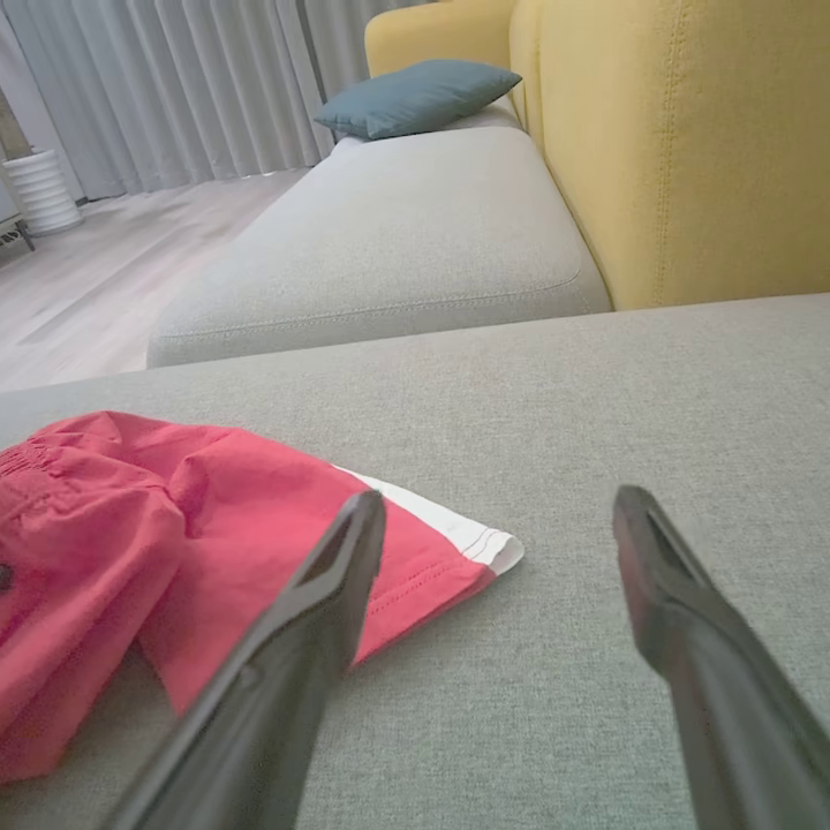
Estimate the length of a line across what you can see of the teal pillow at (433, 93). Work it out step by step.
Real span ≈ 52.8 cm
Opposite edges: (330, 128), (505, 70)
Span in the image = √((505 − 330)² + (128 − 70)²) = 184 px
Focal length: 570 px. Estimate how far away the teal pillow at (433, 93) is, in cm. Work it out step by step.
Distance = focal length × real span ÷ span in the image = 570 × 52.8 ÷ 184 = 163.6 cm
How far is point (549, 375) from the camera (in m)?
0.373
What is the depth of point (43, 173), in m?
2.776
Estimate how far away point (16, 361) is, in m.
1.555
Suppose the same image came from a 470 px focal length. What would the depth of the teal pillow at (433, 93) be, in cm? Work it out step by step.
Distance = focal length × real span ÷ span in the image = 470 × 52.8 ÷ 184 = 134.9 cm
